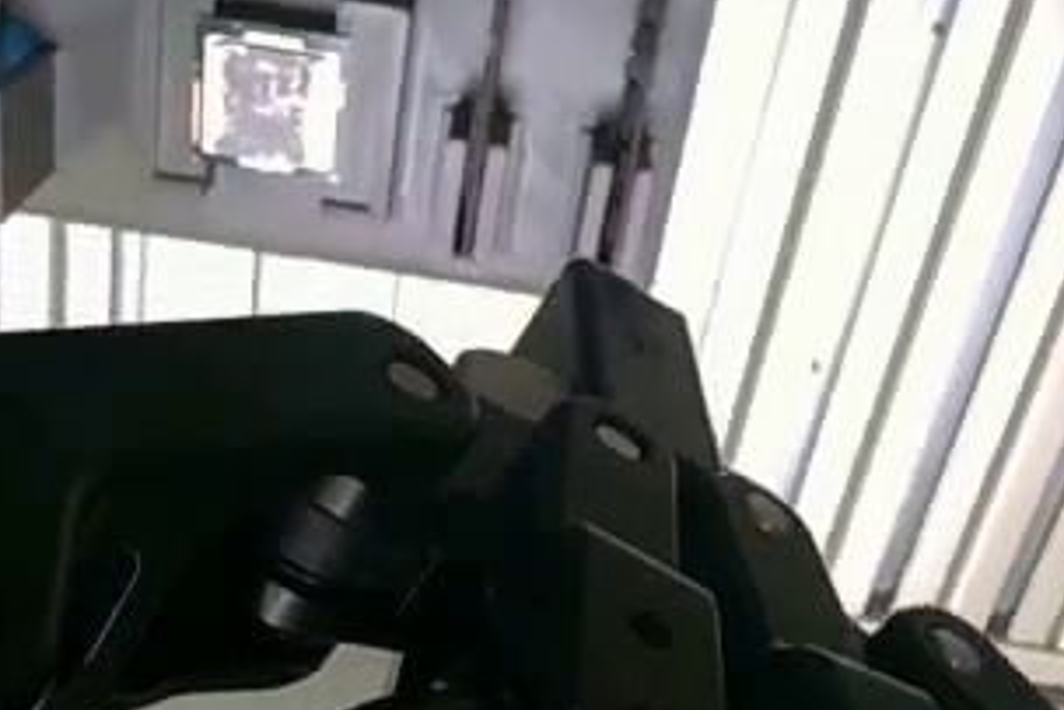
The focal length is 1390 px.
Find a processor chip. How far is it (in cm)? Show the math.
Pixel: (267, 85)
Endpoints: (196, 92), (342, 105)
Span in the image = sqrt((342 - 196)^2 + (105 - 92)^2) = 147 px
True span ≈ 3.6 cm
Distance = focal length * true span / span in the image = 1390 * 3.6 / 147 = 34.0 cm
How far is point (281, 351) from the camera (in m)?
0.108
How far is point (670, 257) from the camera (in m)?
0.377
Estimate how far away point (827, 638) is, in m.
0.110
